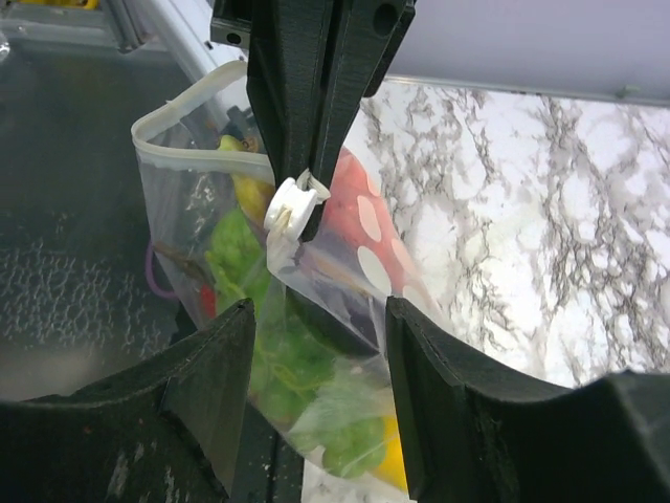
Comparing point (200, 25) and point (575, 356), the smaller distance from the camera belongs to point (200, 25).
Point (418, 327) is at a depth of 10.9 cm.
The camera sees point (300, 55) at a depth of 13.1 cm.
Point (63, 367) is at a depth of 42.6 cm.
